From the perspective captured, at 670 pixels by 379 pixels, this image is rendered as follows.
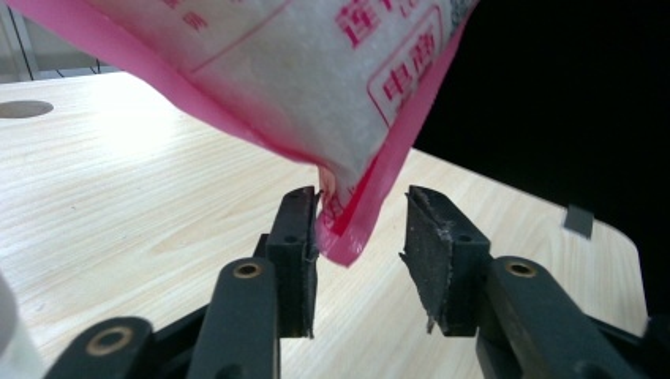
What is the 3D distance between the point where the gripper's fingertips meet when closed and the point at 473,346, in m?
0.115

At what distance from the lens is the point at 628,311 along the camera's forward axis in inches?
8.39

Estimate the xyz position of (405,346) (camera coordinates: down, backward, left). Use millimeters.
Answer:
(79, -171, -35)

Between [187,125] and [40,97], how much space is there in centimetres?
16.1

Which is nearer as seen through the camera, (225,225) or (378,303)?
(378,303)

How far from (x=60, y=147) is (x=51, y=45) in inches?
55.57

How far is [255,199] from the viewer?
10.05 inches

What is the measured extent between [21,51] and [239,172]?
1501 millimetres

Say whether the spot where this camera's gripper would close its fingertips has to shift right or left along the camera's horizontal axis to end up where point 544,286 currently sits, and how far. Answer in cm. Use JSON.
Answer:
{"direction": "right", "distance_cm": 2.9}

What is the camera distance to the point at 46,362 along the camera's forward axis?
14.1 centimetres

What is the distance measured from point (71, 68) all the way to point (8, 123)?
4.556ft

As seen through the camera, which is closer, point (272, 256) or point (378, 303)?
point (272, 256)

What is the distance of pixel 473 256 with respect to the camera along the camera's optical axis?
0.074 meters

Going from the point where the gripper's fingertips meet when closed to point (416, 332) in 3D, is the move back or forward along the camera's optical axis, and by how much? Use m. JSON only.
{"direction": "forward", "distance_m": 0.066}

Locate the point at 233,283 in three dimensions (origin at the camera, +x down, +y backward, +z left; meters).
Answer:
(0.018, -0.065, 0.019)

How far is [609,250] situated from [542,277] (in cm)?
26.9

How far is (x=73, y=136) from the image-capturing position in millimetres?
296

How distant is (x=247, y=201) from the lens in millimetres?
253

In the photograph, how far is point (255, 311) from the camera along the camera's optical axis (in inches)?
2.27

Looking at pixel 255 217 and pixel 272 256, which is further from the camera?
pixel 255 217

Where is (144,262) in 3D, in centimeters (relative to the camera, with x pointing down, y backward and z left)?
(4.1, -19.1, 10.7)

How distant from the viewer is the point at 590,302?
0.216m

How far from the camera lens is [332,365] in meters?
0.157

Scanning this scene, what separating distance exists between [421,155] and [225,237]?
22.7 centimetres

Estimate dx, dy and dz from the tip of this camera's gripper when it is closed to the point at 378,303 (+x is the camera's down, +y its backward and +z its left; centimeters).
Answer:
(5.6, -7.8, -1.5)

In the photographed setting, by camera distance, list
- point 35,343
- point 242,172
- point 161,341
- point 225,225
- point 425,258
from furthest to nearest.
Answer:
point 242,172 > point 225,225 > point 35,343 > point 425,258 > point 161,341

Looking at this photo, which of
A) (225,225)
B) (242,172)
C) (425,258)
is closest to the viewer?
(425,258)
